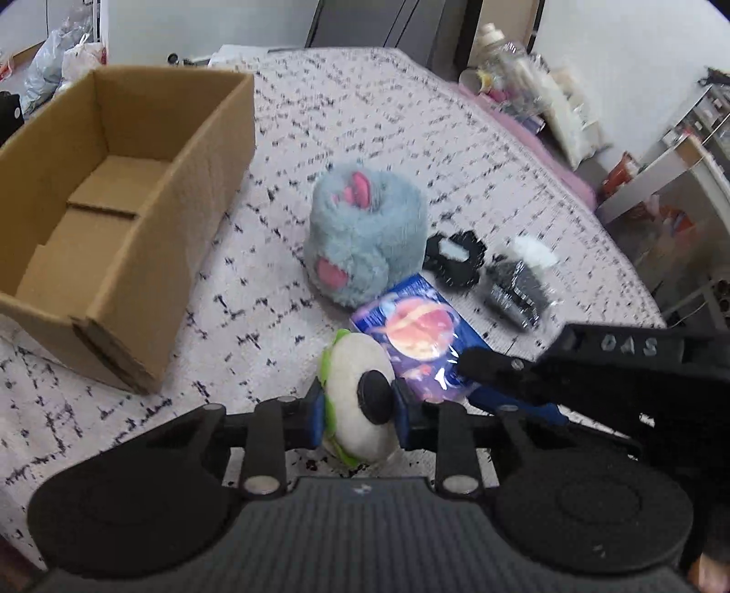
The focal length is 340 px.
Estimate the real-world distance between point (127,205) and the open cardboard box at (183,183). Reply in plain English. Around 0.124 m, point to point.
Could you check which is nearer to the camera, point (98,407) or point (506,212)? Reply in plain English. Should be point (98,407).
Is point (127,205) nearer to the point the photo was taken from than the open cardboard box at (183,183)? No
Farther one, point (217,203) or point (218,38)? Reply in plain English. Point (218,38) is more distant.
